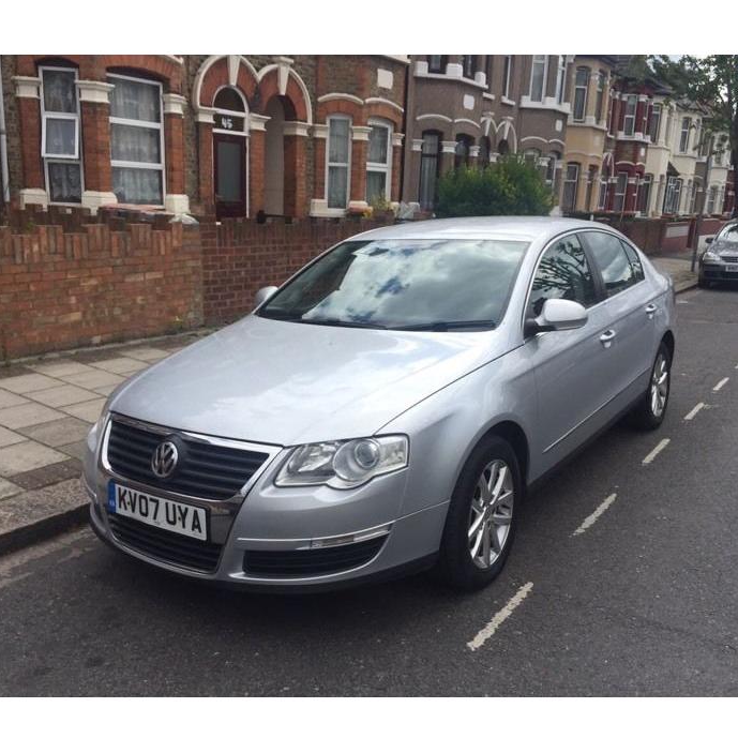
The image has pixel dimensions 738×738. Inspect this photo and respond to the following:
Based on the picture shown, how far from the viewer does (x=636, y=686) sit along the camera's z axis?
3.06 m

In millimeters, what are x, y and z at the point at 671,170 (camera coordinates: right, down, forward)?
(16953, -11119, 44284)

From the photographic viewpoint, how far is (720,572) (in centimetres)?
403

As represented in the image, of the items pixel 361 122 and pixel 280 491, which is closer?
pixel 280 491

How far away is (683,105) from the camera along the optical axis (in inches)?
1125

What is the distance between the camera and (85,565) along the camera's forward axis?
4068 millimetres

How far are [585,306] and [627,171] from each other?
3487 centimetres

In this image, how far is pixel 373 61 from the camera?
57.8 feet

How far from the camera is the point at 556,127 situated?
88.8ft

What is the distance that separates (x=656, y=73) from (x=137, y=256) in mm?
23401

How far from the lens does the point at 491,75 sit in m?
22.7

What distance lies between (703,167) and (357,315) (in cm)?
5190

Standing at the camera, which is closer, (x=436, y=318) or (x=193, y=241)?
(x=436, y=318)

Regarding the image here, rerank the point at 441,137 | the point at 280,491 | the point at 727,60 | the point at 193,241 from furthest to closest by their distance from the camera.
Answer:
the point at 727,60, the point at 441,137, the point at 193,241, the point at 280,491

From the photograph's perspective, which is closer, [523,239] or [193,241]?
[523,239]

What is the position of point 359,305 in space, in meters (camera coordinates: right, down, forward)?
(-0.05, -0.36, 4.50)

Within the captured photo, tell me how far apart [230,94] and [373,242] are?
36.5 feet

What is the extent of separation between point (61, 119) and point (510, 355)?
10461 millimetres

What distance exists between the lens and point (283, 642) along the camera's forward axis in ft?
11.0

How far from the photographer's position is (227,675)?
3.11 meters

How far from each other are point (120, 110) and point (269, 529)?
37.9 feet

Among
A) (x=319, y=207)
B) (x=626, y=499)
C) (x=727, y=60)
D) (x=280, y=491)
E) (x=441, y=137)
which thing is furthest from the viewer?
(x=727, y=60)

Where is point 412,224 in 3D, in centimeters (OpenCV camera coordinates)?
(31, -100, 549)
